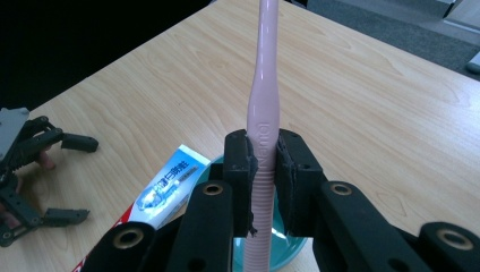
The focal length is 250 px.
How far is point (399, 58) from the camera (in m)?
0.34
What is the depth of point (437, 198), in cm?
24.0
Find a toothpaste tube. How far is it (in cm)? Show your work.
Position in the image: (162, 198)
Edges: (149, 183), (179, 208)
Size in pixels = √((179 − 149)² + (208 − 183)²) = 39 px
Actual size ≈ 4.3 cm
Depth = focal length × actual size / size in pixels = 250 × 4.3 / 39 = 27.6 cm
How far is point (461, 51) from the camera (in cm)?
107.0
